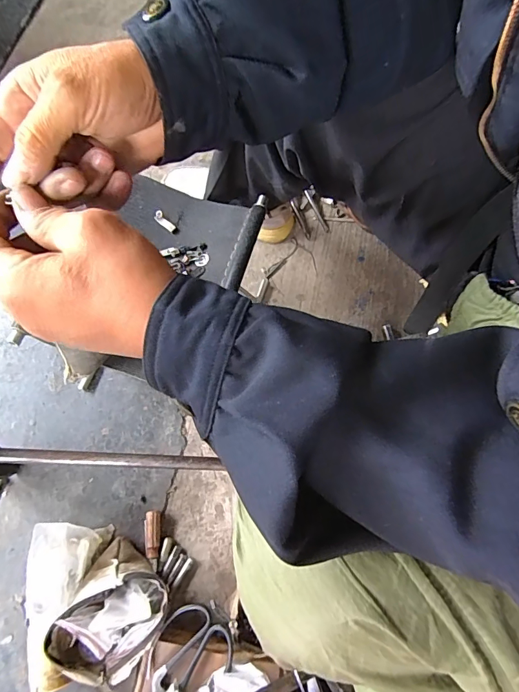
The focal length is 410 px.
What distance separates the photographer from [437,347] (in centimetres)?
23.3

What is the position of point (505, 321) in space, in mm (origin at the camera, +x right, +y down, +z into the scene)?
(186, -19, 314)

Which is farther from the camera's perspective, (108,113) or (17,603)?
(17,603)

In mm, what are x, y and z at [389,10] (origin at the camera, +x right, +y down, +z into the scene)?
(88, -226, 279)

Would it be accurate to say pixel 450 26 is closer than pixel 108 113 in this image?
No

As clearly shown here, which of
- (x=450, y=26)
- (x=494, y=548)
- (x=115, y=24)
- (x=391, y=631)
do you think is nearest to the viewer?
(x=494, y=548)

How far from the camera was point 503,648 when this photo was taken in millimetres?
227

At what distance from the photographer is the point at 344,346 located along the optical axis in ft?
0.70

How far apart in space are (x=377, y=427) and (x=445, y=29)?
11.54 inches

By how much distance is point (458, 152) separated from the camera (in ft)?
1.25

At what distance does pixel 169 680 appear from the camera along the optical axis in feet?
1.59

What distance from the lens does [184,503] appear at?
63.5cm

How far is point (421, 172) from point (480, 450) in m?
0.30

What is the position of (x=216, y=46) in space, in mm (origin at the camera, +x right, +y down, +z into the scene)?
(-26, -184, 254)

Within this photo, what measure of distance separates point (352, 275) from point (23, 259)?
65.0 centimetres

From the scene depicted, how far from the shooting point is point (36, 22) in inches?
39.96

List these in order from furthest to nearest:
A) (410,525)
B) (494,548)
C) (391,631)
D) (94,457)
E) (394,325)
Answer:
(394,325)
(94,457)
(391,631)
(410,525)
(494,548)

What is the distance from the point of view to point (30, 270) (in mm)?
211

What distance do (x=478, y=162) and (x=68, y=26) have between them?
1.14m

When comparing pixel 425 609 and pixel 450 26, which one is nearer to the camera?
pixel 425 609

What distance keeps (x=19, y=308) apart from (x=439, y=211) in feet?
1.25

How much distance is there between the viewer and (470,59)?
0.25 metres

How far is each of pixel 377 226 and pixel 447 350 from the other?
29.0 cm
